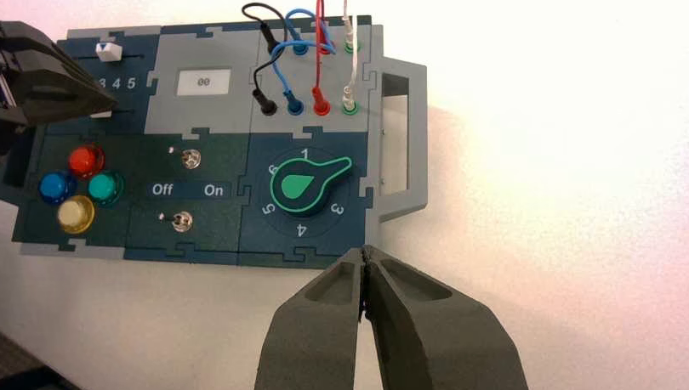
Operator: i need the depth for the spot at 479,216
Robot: It's roughly 30 cm from the lens.
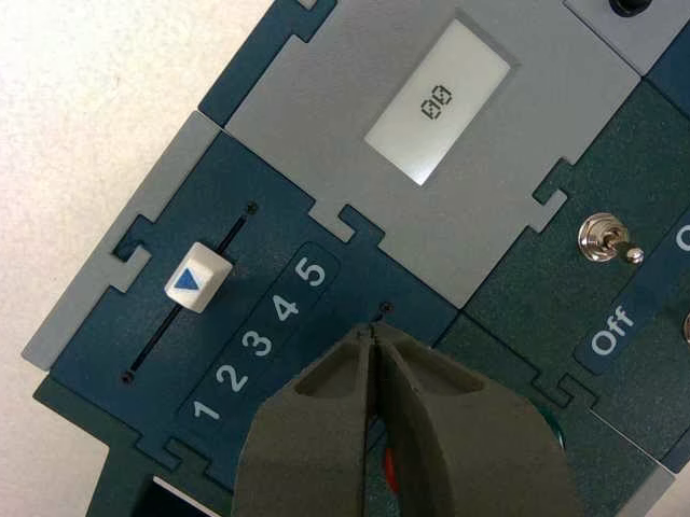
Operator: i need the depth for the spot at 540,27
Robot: It's roughly 15 cm from the lens.
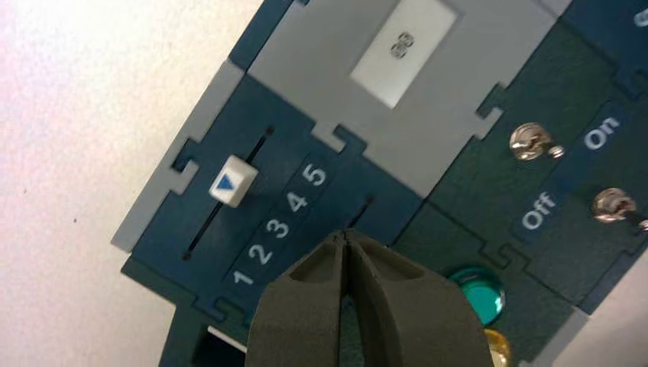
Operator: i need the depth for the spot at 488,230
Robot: It's roughly 16 cm from the lens.
